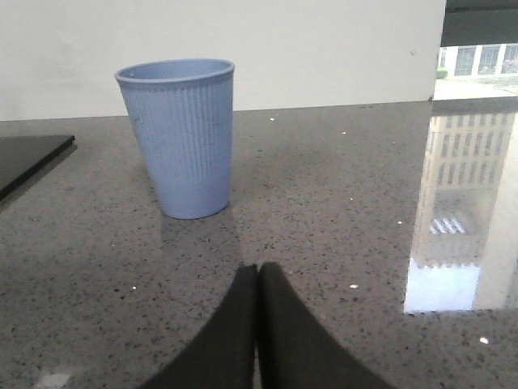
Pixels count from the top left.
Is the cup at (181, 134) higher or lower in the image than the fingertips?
higher
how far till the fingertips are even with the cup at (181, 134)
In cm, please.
15.9 centimetres
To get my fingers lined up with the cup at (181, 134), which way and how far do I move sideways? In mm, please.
left 51 millimetres
